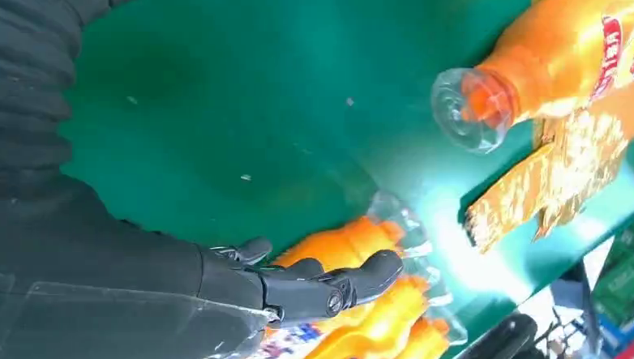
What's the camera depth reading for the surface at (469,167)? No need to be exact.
Around 35 cm
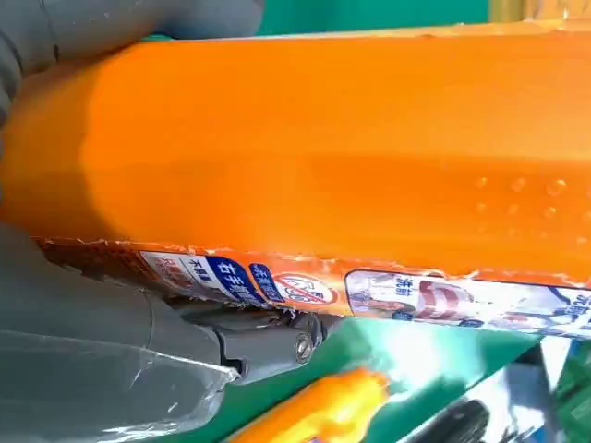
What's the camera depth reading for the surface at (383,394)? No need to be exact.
Around 44 cm
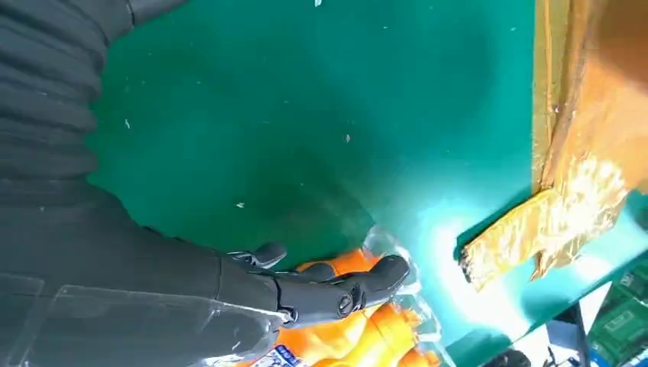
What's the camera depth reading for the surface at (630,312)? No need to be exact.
Around 201 cm
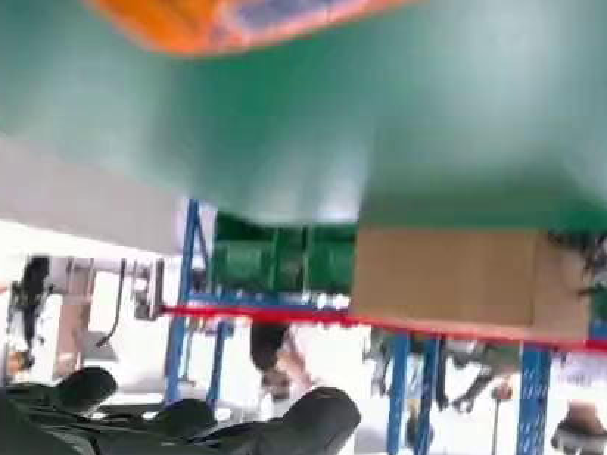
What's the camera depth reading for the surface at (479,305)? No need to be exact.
Around 71 cm
